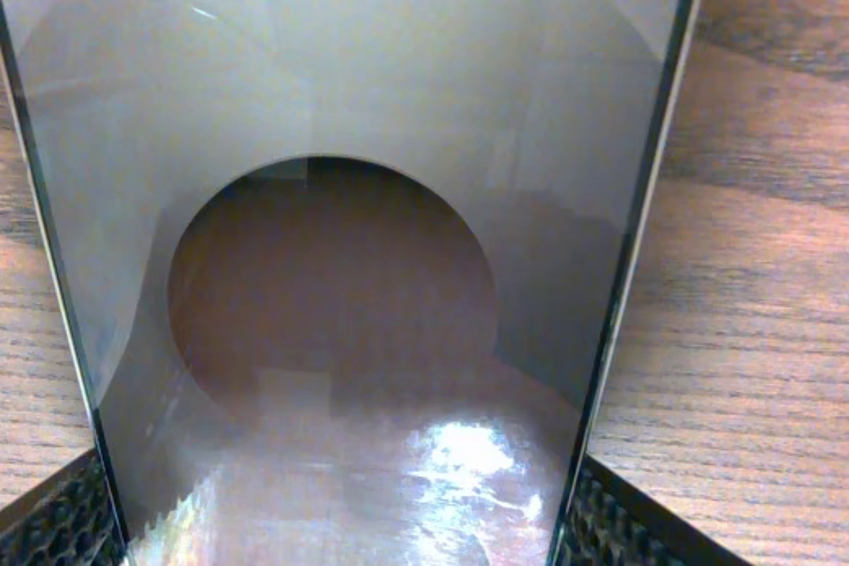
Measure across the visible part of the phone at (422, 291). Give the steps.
Real size: about 8.1 cm
Endpoints: (59, 291), (625, 291)
Size in pixels = 625 - 59 = 566 px
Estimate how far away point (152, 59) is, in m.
0.06
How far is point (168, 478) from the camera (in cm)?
8.9
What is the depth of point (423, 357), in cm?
7.9
